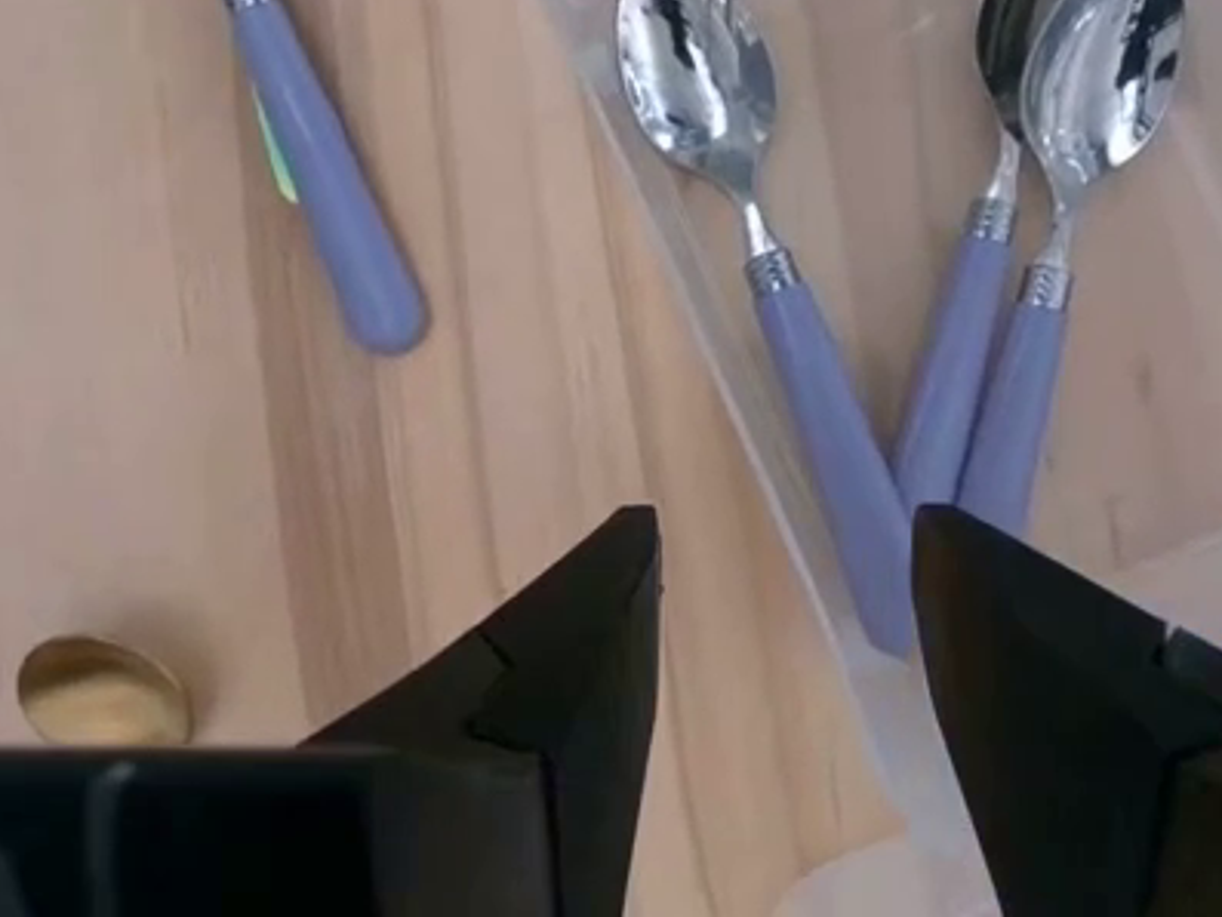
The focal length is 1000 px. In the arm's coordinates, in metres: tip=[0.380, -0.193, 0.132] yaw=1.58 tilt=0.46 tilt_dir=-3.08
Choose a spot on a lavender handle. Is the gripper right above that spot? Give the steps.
Lavender handle: pixel (383, 306)
Going straight down, the gripper lands at: (764, 498)
Offset right in the image ≈ -0.091 m
Offset up in the image ≈ 0.045 m
Image right, in the arm's axes = (cos(yaw), sin(yaw)) = (cos(1.58), sin(1.58)) = (-0.009, 1.000)
Image up, in the arm's axes = (-sin(yaw), cos(yaw)) = (-1.000, -0.009)
Move = offset right × image right + offset up × image up = -0.091 × (-0.009, 1.000) + 0.045 × (-1.000, -0.009) = (-0.044, -0.091) m
New position = tip + move = (0.380, -0.193) + (-0.044, -0.091) = (0.336, -0.284) m
Length of the move = √((-0.044)² + (-0.091)²) = 0.101 m
Lined up (within 0.02 m)? 0.101 ≥ 0.02, so no
